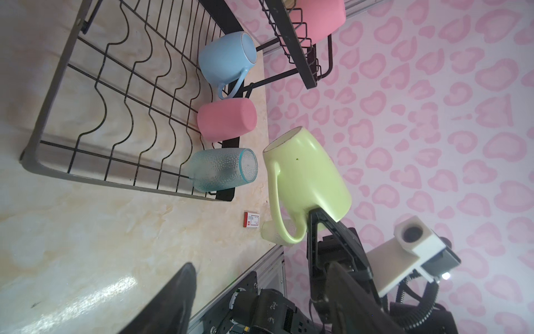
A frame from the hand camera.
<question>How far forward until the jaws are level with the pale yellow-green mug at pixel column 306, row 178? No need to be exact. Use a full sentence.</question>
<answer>In the pointing direction, the distance still to close between the jaws and the pale yellow-green mug at pixel column 306, row 178 is 12 centimeters.</answer>
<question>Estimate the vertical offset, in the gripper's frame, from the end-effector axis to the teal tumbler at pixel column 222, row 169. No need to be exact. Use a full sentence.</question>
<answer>The up/down move of the end effector in its own frame that lines it up with the teal tumbler at pixel column 222, row 169 is 6 centimeters down.</answer>
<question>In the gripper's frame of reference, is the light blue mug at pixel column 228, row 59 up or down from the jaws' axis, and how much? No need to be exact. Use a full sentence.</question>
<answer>The up/down move of the end effector in its own frame that lines it up with the light blue mug at pixel column 228, row 59 is 10 centimeters up.</answer>
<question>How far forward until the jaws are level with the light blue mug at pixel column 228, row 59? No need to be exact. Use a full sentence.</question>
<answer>In the pointing direction, the distance still to close between the jaws and the light blue mug at pixel column 228, row 59 is 36 centimeters.</answer>
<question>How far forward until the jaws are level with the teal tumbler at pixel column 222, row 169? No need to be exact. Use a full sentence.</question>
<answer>In the pointing direction, the distance still to close between the jaws and the teal tumbler at pixel column 222, row 169 is 22 centimeters.</answer>
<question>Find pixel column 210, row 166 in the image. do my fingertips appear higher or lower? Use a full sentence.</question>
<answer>The fingertips are lower in the image.</answer>
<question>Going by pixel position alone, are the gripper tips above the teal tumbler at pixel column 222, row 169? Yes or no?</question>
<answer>No.</answer>
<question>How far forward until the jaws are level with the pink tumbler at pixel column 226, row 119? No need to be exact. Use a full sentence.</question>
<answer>In the pointing direction, the distance still to close between the jaws and the pink tumbler at pixel column 226, row 119 is 29 centimeters.</answer>
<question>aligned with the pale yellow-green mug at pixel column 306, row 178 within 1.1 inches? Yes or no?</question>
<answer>No.</answer>
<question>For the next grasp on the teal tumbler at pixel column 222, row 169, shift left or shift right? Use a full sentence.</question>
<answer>To line up with the teal tumbler at pixel column 222, row 169, the gripper must shift left.</answer>
